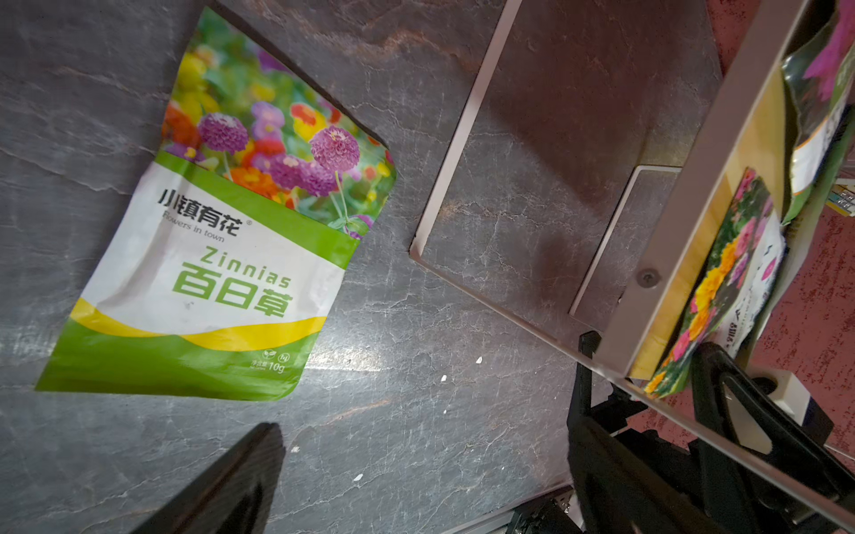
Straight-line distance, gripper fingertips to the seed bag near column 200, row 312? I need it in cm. Looks like 14.5 cm.
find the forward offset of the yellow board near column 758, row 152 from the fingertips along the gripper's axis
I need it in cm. 6.5 cm in the pointing direction.
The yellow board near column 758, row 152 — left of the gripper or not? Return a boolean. false
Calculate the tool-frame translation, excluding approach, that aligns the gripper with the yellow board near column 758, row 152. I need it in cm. Go 13.5 cm right and 7.1 cm up.
